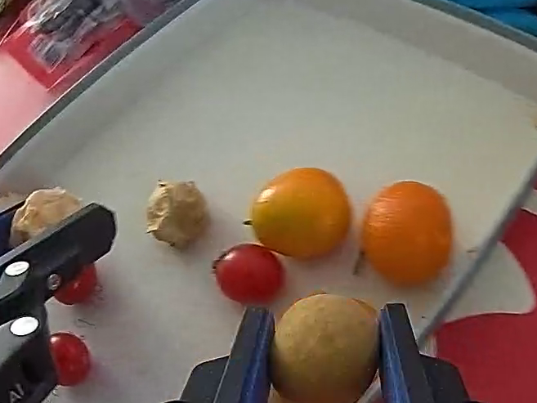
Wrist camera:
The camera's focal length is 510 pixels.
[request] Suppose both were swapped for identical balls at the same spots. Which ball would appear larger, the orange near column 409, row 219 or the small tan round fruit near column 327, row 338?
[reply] The small tan round fruit
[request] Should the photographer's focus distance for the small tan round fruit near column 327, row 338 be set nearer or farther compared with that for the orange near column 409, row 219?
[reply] Nearer
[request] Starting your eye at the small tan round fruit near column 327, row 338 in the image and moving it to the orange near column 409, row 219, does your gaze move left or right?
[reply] Right
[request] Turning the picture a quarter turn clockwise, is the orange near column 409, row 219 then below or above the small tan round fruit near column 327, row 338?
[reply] Below
